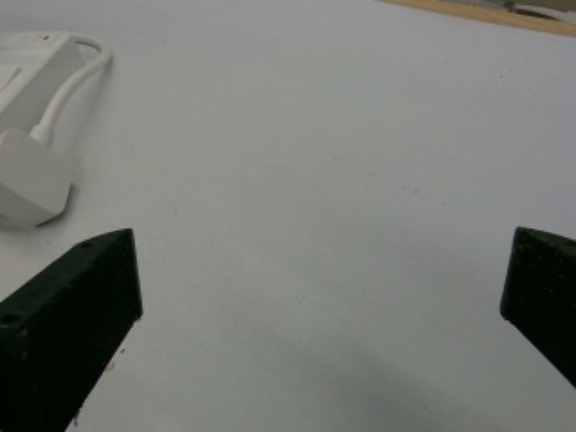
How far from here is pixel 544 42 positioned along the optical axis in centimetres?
30.3

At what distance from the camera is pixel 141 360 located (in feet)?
0.446

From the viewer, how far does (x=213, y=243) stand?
0.172m

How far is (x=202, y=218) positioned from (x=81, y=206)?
0.062 meters

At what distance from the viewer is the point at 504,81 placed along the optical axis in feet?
0.863

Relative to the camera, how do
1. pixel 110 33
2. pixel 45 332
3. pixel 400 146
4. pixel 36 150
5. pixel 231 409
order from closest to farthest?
pixel 45 332
pixel 231 409
pixel 36 150
pixel 400 146
pixel 110 33

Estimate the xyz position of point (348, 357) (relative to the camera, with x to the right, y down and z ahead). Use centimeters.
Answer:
(2.1, 4.9, 13.5)

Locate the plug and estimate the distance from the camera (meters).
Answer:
(20, 175), 0.167 meters

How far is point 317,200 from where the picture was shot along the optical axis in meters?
0.189

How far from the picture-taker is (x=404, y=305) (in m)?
0.149

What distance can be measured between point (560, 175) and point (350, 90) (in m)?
0.131

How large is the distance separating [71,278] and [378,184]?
154mm

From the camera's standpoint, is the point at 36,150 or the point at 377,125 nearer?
the point at 36,150

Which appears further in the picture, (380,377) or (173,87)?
(173,87)

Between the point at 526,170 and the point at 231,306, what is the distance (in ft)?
0.537

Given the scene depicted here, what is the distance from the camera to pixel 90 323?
0.074 metres

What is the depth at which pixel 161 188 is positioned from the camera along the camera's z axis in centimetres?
19.8

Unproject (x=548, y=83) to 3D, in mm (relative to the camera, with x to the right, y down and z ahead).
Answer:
(174, -88, 260)
